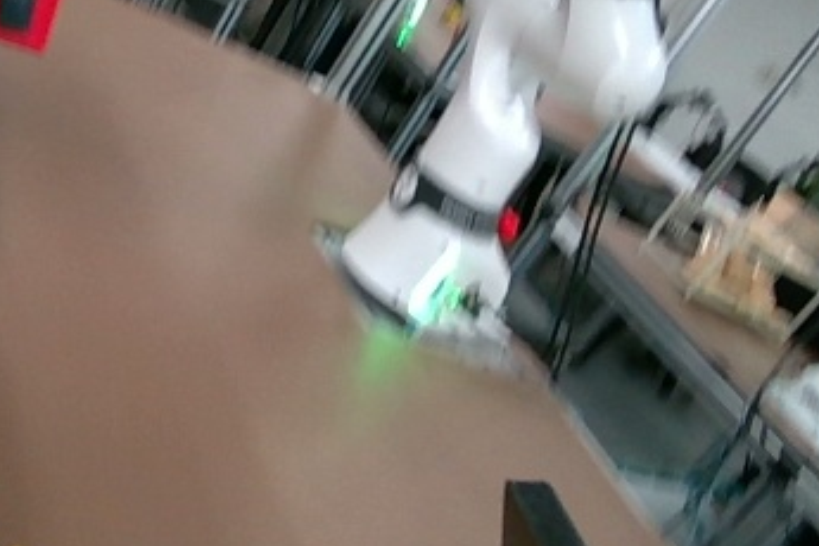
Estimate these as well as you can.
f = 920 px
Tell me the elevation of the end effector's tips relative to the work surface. The tool tip's height over the work surface is 29.7 cm.
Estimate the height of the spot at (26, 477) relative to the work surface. The spot at (26, 477) is 0.0 cm above the work surface.
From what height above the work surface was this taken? The camera is 40.2 cm above the work surface.
